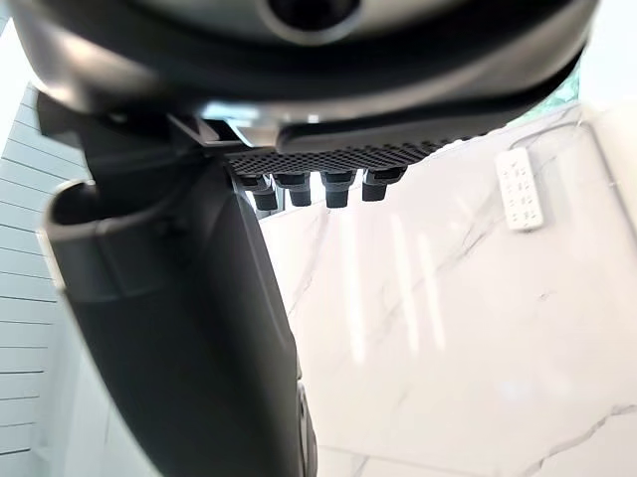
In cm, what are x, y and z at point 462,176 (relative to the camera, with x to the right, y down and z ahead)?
(39.0, -19.3, 85.6)

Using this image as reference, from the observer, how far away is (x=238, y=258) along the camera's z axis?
0.193ft

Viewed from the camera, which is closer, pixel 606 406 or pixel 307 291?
pixel 606 406

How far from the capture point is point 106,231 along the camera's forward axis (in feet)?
0.140

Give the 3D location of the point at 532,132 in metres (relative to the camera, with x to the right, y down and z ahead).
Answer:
(0.535, -0.288, 0.774)

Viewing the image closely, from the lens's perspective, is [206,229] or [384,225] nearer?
[206,229]

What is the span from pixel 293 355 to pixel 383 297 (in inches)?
33.81

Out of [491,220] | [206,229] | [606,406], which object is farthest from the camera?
[491,220]

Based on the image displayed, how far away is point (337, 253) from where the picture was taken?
3.482 ft

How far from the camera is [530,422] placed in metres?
0.656

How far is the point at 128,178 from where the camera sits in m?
0.048

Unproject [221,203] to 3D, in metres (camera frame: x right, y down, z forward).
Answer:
(-0.019, -0.008, 0.056)

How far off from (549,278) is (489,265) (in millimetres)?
126

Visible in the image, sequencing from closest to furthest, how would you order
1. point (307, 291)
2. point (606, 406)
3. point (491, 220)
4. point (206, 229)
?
point (206, 229)
point (606, 406)
point (491, 220)
point (307, 291)

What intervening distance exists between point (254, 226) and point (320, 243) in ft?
3.438

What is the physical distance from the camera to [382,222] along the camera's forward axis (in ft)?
3.214

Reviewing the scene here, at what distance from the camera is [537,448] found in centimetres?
64.0

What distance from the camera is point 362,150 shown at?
0.072m

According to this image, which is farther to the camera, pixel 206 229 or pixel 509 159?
pixel 509 159

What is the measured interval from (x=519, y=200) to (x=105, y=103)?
0.881 meters

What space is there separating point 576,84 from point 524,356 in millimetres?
678

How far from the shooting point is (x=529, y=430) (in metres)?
0.655

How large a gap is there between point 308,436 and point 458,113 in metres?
0.097
